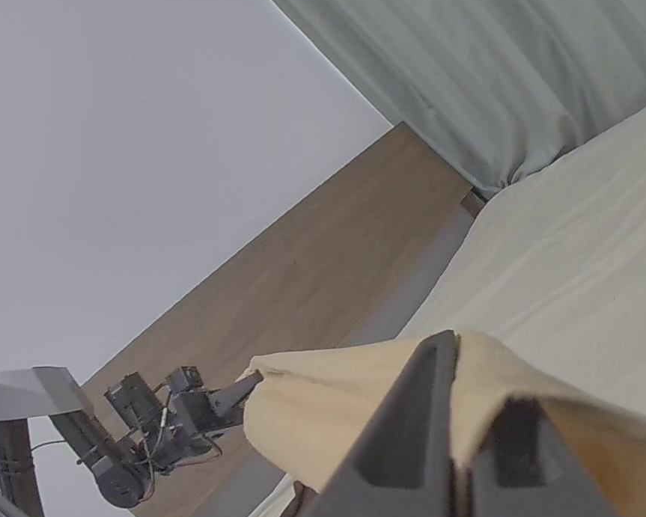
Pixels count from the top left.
the surface at <166, 31> range from camera (m):
1.36
the surface at <534, 62>-the surface at <244, 117> closer to camera:
surface at <534, 62>
depth reading for the surface at <359, 194> (m):
1.33
the surface at <149, 151> distance to camera (m):
1.25
